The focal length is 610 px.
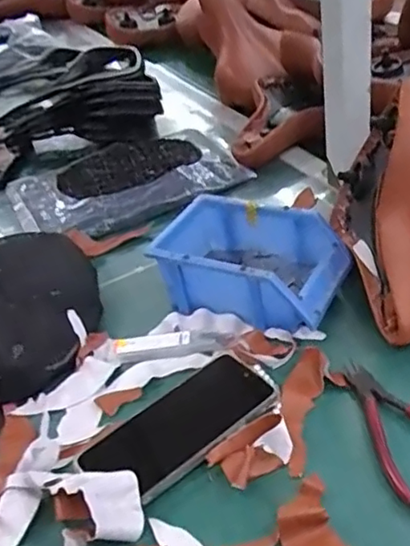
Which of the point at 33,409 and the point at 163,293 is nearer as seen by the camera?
the point at 33,409

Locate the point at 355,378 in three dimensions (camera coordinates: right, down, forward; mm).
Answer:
(132, 92, 518)

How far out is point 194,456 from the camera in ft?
1.550

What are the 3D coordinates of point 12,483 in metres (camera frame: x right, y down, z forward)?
(-0.148, 0.163, 0.475)

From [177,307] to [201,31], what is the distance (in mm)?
869

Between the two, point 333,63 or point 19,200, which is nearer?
point 333,63

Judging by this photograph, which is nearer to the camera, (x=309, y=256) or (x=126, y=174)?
(x=309, y=256)

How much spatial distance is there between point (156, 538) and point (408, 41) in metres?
0.834

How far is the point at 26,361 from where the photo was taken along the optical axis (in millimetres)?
601

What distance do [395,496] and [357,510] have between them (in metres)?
0.030

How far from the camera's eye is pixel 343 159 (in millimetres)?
819

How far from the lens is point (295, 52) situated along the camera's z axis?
96.2 centimetres

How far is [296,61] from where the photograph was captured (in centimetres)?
97.4

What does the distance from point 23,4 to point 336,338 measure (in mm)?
1689

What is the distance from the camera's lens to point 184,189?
33.33 inches

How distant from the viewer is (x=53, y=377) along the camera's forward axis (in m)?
0.594

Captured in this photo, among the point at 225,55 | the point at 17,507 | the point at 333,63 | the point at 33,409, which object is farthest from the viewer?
the point at 225,55

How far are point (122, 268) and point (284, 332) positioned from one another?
0.247 m

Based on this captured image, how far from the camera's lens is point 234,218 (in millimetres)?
674

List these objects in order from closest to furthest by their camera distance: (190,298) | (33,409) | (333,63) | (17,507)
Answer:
(17,507) → (33,409) → (190,298) → (333,63)

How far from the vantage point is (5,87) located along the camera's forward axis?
1.450 meters

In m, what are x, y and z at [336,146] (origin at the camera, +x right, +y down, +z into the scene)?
(0.176, -0.167, 0.810)

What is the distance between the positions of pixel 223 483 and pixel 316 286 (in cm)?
21.6
